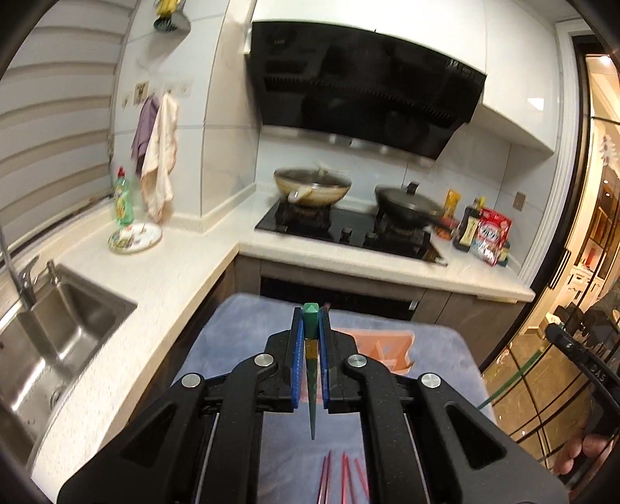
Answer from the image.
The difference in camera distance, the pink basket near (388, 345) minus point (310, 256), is -0.359 metres.
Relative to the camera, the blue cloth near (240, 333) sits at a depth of 0.493 metres.
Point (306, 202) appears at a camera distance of 0.885 metres.
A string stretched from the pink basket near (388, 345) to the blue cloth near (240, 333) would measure 0.313 metres.
